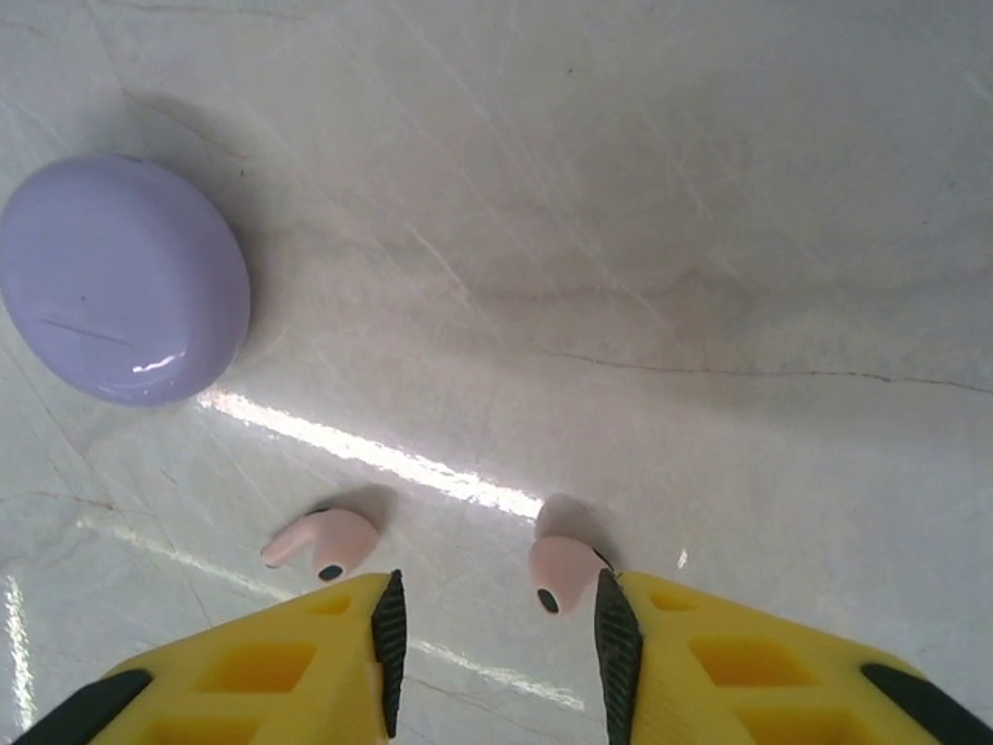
Pick the purple charging case @ <121, 280> as your reference: is the pink earbud to the left or to the right in the frame?
Right.

Please state whether the pink earbud is down or up from the purple charging case @ <121, 280> in the image frame.
Down.

If the gripper fingers can only open to 2.6 cm, is the pink earbud narrow enough to fit between them? Reply YES or NO.
YES.

